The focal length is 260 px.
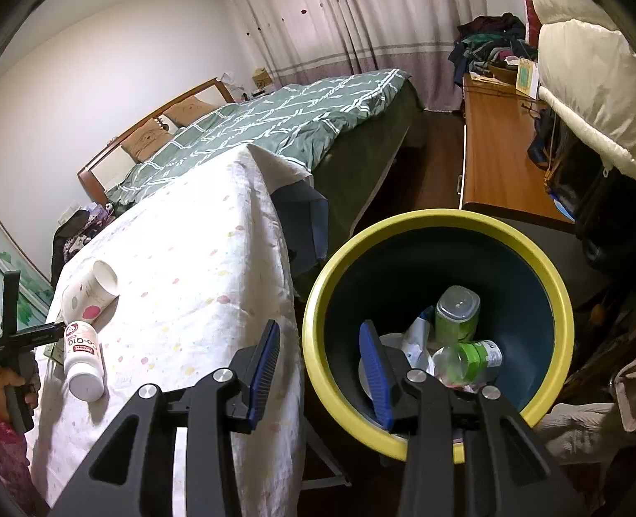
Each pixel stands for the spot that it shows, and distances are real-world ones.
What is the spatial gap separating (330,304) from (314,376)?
0.07 meters

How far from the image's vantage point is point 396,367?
82 millimetres

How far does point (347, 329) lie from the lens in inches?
9.86

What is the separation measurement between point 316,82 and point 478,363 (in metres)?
2.21

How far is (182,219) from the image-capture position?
310 mm

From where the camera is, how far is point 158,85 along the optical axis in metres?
1.82

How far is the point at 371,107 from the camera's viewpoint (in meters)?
1.01

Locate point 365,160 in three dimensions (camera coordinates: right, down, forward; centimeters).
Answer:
(20.2, -41.9, 102.8)

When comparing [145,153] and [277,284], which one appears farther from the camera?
[145,153]

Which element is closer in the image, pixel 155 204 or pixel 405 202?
pixel 155 204

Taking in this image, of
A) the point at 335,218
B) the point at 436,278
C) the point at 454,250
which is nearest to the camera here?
the point at 454,250

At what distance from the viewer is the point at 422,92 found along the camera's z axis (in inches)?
80.13

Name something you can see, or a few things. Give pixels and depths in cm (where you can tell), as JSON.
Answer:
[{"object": "bin", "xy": [562, 309]}, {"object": "green-labelled clear bottle", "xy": [466, 358]}, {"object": "green lidded container", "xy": [456, 317], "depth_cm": 25.5}, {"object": "cup", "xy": [89, 292]}]

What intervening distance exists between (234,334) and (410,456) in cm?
14.9

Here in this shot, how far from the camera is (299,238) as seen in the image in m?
0.56

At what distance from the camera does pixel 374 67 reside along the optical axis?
2.08m

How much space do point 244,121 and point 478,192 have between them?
1581mm

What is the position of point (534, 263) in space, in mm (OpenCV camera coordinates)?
(200, 3, 173)
